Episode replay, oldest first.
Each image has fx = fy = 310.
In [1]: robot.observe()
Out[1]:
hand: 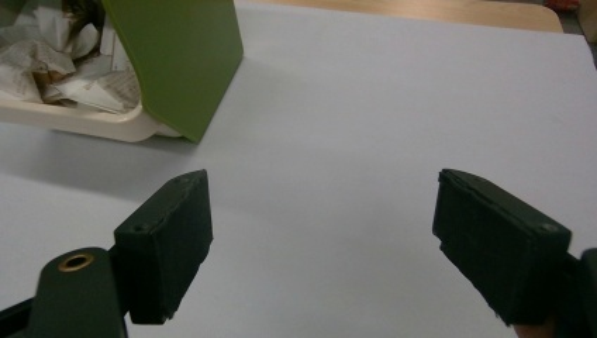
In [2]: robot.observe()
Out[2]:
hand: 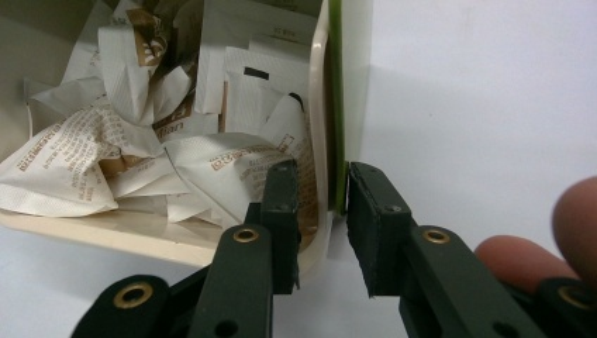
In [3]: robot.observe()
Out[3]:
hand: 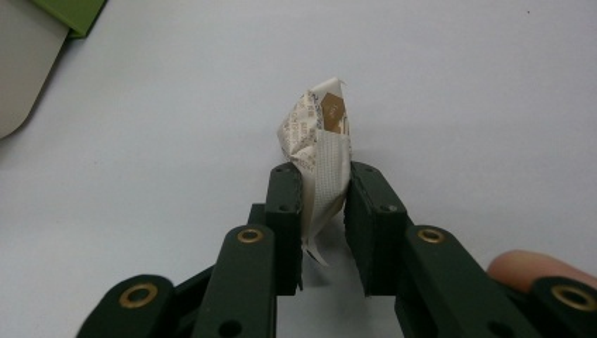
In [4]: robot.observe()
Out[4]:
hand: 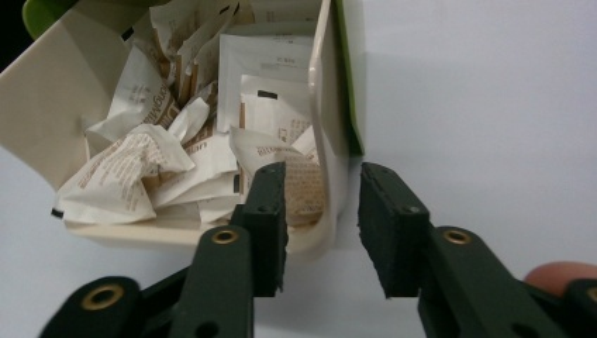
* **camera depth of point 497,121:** 19.6 centimeters
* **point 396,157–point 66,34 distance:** 19.1 centimeters
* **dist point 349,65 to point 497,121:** 12.5 centimeters
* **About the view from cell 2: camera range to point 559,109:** 17.5 centimeters
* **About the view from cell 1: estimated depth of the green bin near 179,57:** 19.8 centimeters
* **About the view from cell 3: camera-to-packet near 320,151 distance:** 9.1 centimeters
